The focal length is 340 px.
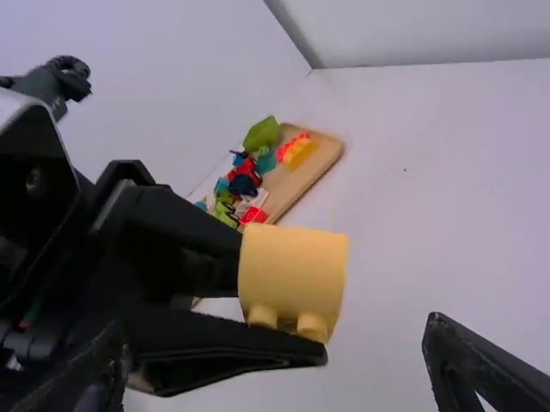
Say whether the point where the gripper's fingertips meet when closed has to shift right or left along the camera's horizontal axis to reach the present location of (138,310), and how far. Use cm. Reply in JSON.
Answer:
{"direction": "left", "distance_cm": 4.4}

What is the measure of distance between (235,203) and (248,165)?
0.262ft

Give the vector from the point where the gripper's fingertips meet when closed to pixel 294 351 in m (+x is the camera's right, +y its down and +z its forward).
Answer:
(0.005, 0.010, 0.012)

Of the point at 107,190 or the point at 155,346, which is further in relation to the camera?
the point at 107,190

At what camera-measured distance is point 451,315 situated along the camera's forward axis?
247 millimetres

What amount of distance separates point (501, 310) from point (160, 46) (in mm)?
726

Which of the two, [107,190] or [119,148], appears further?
[119,148]

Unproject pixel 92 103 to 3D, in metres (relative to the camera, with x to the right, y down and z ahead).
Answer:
(-0.367, -0.213, 0.668)

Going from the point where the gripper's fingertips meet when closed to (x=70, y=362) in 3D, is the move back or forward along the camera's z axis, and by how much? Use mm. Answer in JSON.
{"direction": "back", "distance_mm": 27}

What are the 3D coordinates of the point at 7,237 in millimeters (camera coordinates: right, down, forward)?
(-75, 8, 93)

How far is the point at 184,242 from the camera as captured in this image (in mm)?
127

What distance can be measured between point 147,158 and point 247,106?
260 millimetres

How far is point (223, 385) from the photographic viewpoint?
13.71 inches

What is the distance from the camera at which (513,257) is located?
0.806 ft

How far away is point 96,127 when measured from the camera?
68.4 cm

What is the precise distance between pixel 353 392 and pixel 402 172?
0.785 feet

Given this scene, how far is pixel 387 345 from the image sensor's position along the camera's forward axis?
0.264 meters

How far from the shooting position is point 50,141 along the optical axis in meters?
0.094

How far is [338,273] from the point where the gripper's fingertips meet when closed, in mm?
24

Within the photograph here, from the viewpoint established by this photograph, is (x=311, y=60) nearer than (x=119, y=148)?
No

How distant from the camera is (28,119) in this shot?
8.3cm

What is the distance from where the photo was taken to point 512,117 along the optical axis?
332 mm

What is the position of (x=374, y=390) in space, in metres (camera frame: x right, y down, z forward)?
(0.073, 0.135, 0.248)

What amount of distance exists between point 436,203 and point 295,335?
0.266 metres

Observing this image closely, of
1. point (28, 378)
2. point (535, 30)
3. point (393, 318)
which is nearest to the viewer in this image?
point (28, 378)

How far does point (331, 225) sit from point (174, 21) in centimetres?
56.3

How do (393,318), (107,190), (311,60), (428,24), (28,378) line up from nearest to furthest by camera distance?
(28,378) < (107,190) < (393,318) < (428,24) < (311,60)
